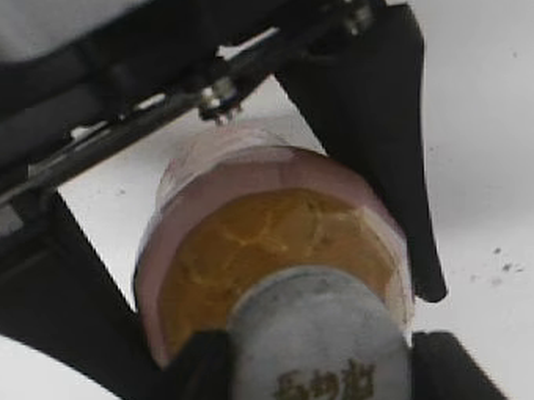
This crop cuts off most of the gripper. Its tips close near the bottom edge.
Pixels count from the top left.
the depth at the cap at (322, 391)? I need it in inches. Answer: 4.4 in
